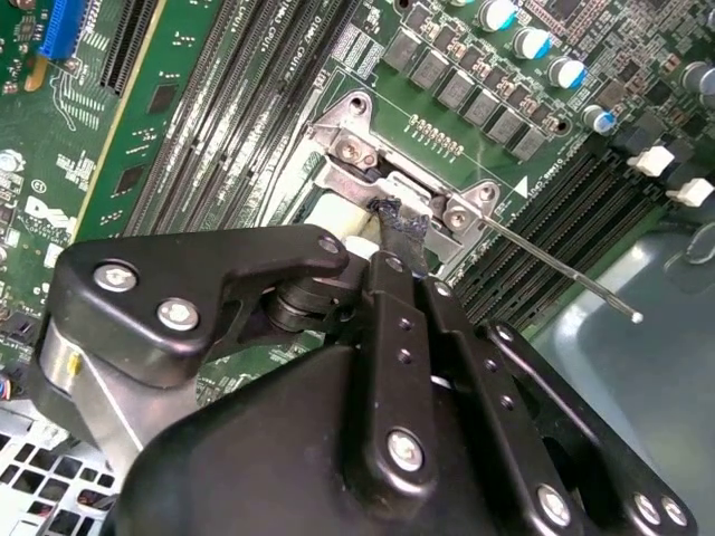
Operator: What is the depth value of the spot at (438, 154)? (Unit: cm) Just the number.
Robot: 15.3
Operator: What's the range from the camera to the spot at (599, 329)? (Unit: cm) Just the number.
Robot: 17.3
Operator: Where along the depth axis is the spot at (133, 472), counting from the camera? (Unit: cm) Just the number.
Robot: 5.2
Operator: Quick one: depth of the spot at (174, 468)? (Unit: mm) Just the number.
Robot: 52
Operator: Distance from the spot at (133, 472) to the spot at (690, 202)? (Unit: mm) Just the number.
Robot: 169
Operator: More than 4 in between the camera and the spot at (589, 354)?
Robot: yes
